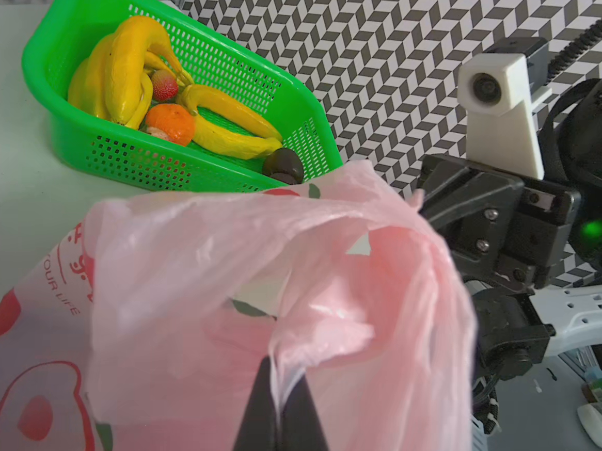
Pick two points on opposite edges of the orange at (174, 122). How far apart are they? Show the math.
Real size ≈ 5.9 cm
Edge pixels: (150, 108), (193, 133)
Size in the image = √((193 - 150)² + (133 - 108)²) = 50 px
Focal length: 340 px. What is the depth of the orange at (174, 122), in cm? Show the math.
Distance = focal length · real size / size in the image = 340 · 5.9 / 50 = 40.1 cm
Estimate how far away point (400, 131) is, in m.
0.703
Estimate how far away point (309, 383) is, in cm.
8.3
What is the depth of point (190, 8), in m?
0.773
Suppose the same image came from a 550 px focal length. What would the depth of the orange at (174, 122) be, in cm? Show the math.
Distance = focal length · real size / size in the image = 550 · 5.9 / 50 = 64.9 cm
